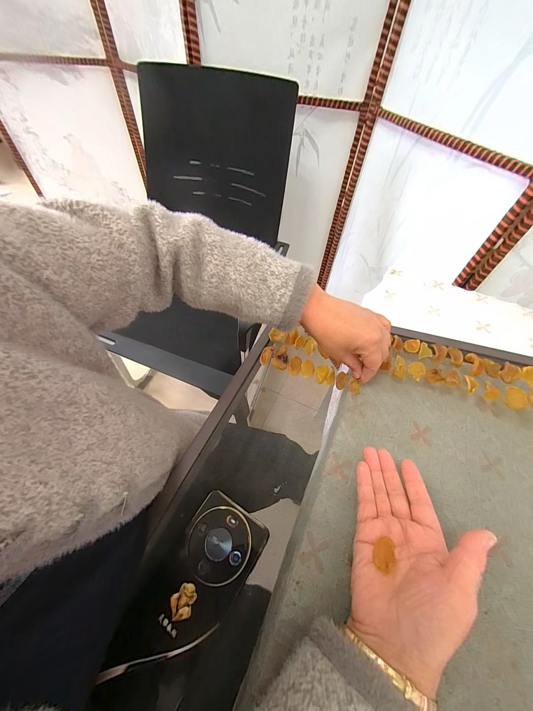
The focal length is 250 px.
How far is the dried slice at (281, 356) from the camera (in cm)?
38.7
